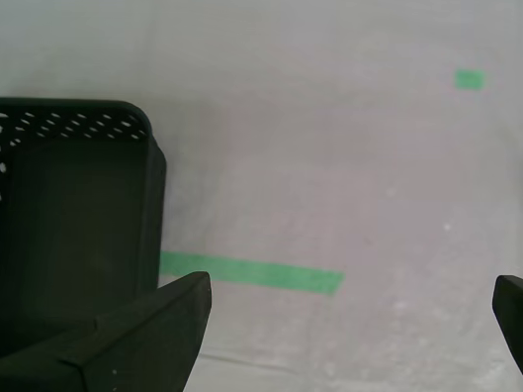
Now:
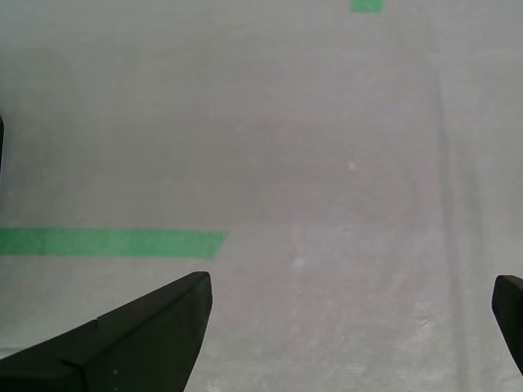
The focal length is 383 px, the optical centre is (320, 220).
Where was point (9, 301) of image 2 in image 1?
hidden
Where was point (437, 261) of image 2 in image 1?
hidden
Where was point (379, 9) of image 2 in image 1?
[478, 87]
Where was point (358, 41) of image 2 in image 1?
[459, 115]
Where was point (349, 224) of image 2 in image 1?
[442, 276]
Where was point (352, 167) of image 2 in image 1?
[447, 228]
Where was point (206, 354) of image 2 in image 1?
[323, 372]
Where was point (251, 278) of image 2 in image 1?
[362, 314]
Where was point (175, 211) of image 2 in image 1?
[303, 251]
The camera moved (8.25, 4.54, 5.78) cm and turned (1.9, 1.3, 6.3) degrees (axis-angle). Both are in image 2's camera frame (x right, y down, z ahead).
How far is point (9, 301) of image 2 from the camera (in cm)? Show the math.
Match in image 1: hidden, so can't triangulate
Estimated depth ~ 24.0 cm
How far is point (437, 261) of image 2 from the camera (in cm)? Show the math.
Match in image 1: hidden, so can't triangulate
Estimated depth ~ 26.9 cm
